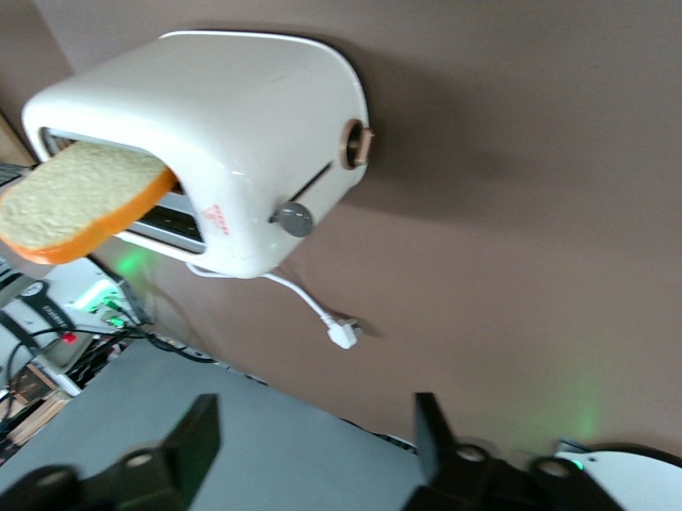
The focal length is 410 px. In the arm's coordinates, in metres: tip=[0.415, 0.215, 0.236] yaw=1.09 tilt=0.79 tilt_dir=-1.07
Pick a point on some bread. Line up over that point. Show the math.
Bread: at (80, 202)
Spot straight below the gripper: (489, 129)
Error right in the image ≈ -0.205 m
Error up in the image ≈ -0.005 m
Image right, in the arm's axes = (cos(yaw), sin(yaw)) = (cos(1.09), sin(1.09)) = (0.462, 0.887)
Image up, in the arm's axes = (-sin(yaw), cos(yaw)) = (-0.887, 0.462)
Move = error right × image right + error up × image up = -0.205 × (0.462, 0.887) + (-0.005) × (-0.887, 0.462) = (-0.090, -0.184) m
Goal = tip + move = (0.415, 0.215) + (-0.090, -0.184) = (0.325, 0.031) m
Distance to move = √((-0.090)² + (-0.184)²) = 0.205 m
Lined up before moving (within 0.02 m)? 0.205 ≥ 0.02, so no
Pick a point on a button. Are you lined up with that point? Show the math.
Button: at (292, 219)
Spot straight below the gripper: (489, 129)
Error right in the image ≈ -0.079 m
Error up in the image ≈ -0.011 m
Image right, in the arm's axes = (cos(yaw), sin(yaw)) = (cos(1.09), sin(1.09)) = (0.462, 0.887)
Image up, in the arm's axes = (-sin(yaw), cos(yaw)) = (-0.887, 0.462)
Move = error right × image right + error up × image up = -0.079 × (0.462, 0.887) + (-0.011) × (-0.887, 0.462) = (-0.027, -0.075) m
Goal = tip + move = (0.415, 0.215) + (-0.027, -0.075) = (0.388, 0.140) m
Distance to move = √((-0.027)² + (-0.075)²) = 0.080 m
Lined up (within 0.02 m)? 0.080 ≥ 0.02, so no
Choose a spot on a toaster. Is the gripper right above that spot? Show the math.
Toaster: at (245, 128)
Spot straight below the gripper: (489, 129)
Error right in the image ≈ -0.115 m
Error up in the image ≈ 0.035 m
Image right, in the arm's axes = (cos(yaw), sin(yaw)) = (cos(1.09), sin(1.09)) = (0.462, 0.887)
Image up, in the arm's axes = (-sin(yaw), cos(yaw)) = (-0.887, 0.462)
Move = error right × image right + error up × image up = -0.115 × (0.462, 0.887) + 0.035 × (-0.887, 0.462) = (-0.084, -0.086) m
Goal = tip + move = (0.415, 0.215) + (-0.084, -0.086) = (0.331, 0.129) m
Distance to move = √((-0.084)² + (-0.086)²) = 0.120 m
Lined up (within 0.02 m)? 0.120 ≥ 0.02, so no
